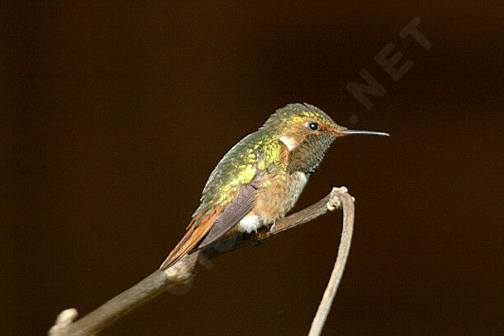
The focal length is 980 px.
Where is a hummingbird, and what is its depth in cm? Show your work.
Position in the image: (260, 177)
Opposite edges: (161, 267), (328, 116)
Size in pixels = sqrt((328 - 161)^2 + (267 - 116)^2) = 225 px
Physical size ≈ 5.6 cm
Distance from the camera = focal length * physical size / size in pixels = 980 * 5.6 / 225 = 24.4 cm
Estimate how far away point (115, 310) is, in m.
0.185
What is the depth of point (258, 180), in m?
0.244
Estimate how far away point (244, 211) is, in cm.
23.5
